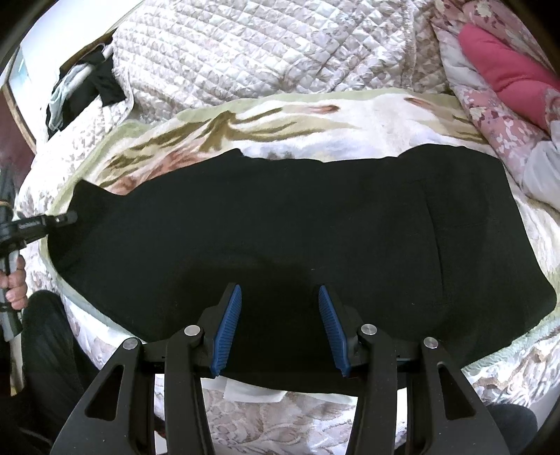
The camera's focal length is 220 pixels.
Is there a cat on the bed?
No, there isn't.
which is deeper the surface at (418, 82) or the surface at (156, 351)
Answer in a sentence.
The farther one is the surface at (418, 82).
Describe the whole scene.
A wide black cloth lies across a bed covered in pale, patterned bedding, with a pink and floral bundle at the upper right. Two dark gripper fingers with blue tips reach in from the bottom, and another dark mechanical device touches the cloth at the left edge. More dark fabric hangs at the upper left.
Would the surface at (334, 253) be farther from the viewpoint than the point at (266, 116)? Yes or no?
No
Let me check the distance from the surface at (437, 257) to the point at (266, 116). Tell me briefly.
About 0.326 m, straight-line.
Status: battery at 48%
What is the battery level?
48%
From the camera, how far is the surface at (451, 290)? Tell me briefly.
0.097 m, roughly.
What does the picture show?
A large piece of black fabric is spread over a bed with patterned bedding, with dark gripper jaws with blue tips in the foreground.
